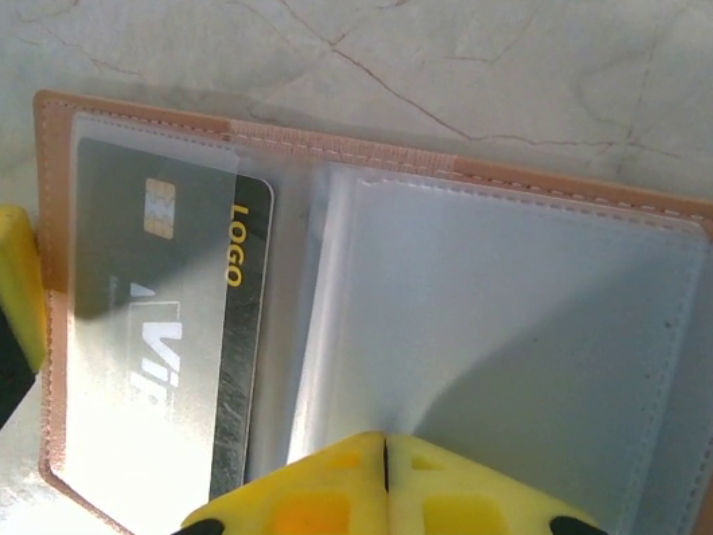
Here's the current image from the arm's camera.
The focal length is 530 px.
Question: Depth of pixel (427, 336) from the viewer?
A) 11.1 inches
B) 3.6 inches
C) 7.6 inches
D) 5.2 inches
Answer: B) 3.6 inches

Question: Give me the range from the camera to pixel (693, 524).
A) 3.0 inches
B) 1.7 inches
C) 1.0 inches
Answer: A) 3.0 inches

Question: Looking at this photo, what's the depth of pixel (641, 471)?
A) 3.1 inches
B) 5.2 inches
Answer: A) 3.1 inches

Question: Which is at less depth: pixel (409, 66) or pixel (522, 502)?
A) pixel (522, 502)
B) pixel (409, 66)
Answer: A) pixel (522, 502)

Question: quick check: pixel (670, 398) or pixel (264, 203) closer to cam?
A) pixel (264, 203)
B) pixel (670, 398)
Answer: B) pixel (670, 398)

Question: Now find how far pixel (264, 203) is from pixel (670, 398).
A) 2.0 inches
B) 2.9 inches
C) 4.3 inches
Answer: B) 2.9 inches

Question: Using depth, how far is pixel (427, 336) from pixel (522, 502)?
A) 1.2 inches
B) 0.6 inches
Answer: A) 1.2 inches

